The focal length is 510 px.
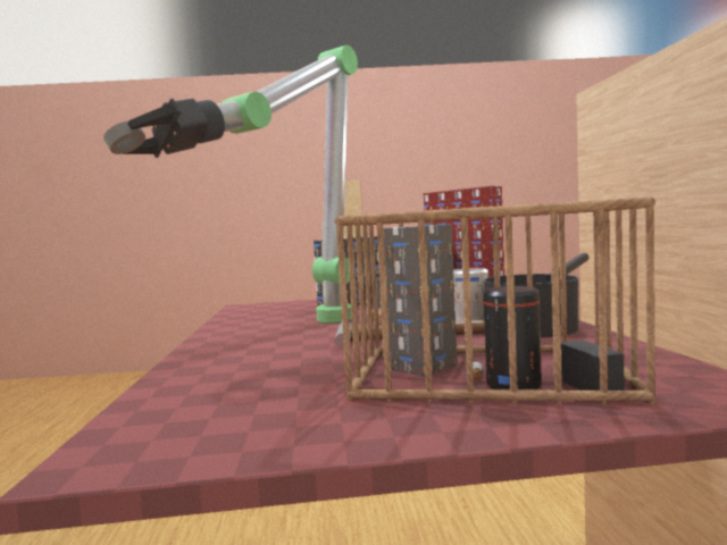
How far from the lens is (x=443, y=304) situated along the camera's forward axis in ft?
2.348

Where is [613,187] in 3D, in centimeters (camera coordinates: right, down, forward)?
(70.1, -23.7, 142.3)

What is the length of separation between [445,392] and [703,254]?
0.851 m

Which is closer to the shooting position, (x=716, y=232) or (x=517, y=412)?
(x=517, y=412)

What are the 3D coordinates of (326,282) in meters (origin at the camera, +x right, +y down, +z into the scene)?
(-0.082, 0.022, 1.134)

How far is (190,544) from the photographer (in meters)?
1.909

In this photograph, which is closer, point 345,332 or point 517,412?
point 517,412

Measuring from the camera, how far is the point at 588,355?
582 millimetres

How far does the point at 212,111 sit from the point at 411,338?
48.4cm

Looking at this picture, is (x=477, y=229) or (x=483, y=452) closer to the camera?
(x=483, y=452)

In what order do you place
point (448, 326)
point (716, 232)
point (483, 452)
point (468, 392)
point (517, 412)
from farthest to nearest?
point (716, 232) > point (448, 326) > point (468, 392) > point (517, 412) > point (483, 452)

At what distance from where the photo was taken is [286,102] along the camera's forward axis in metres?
0.979

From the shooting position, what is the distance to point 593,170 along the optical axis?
152.0 centimetres

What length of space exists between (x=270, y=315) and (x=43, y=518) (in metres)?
0.879

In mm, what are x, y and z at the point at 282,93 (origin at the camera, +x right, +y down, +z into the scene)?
(-153, -337, 959)

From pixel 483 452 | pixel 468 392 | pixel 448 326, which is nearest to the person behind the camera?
pixel 483 452

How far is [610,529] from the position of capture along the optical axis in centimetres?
155.4

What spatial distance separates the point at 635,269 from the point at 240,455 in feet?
1.568

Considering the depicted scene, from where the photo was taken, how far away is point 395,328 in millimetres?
722

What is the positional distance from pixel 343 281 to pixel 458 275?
0.457m

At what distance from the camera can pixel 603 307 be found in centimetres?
54.8

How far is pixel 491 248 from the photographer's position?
1.232 m

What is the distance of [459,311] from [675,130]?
0.685 metres
